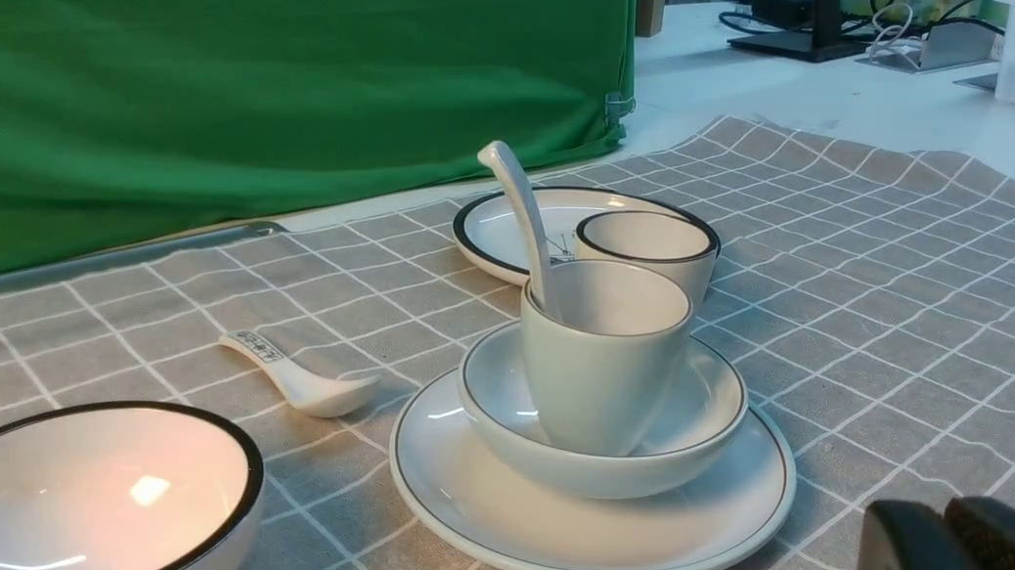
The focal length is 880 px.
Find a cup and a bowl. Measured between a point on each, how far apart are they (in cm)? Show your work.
Cup: at (601, 358), depth ≈ 35.0 cm
Bowl: at (110, 488), depth ≈ 33.1 cm
Gap across the image ≈ 18.9 cm
Depth gap = 35.0 - 33.1 = 1.9 cm
Straight-line distance = √(gap across the image² + depth gap²) = √(18.9² + 1.9²) = 19.0 cm
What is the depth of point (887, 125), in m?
1.15
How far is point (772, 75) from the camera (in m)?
1.39
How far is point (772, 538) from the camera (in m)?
0.36
